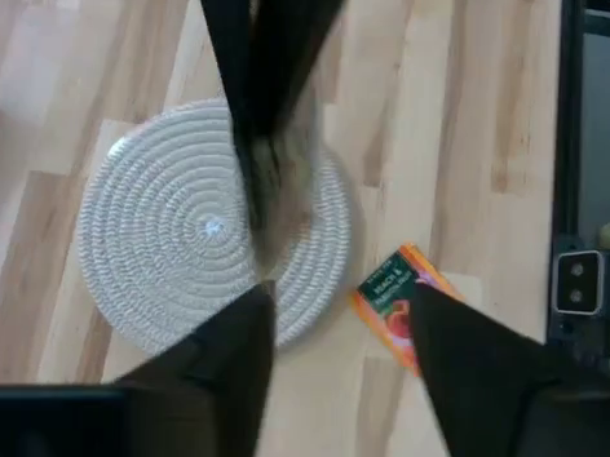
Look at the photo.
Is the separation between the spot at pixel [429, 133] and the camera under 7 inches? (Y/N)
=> N
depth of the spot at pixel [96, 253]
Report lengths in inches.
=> It's 11.9 inches away.
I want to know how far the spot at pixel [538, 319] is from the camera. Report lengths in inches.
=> Depth: 12.2 inches.
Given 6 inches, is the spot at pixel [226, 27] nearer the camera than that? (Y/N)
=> Y
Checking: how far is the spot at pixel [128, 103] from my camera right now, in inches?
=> 13.0 inches from the camera.
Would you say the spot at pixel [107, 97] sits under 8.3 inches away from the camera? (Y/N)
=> N
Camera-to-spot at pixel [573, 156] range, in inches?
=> 13.2 inches from the camera.
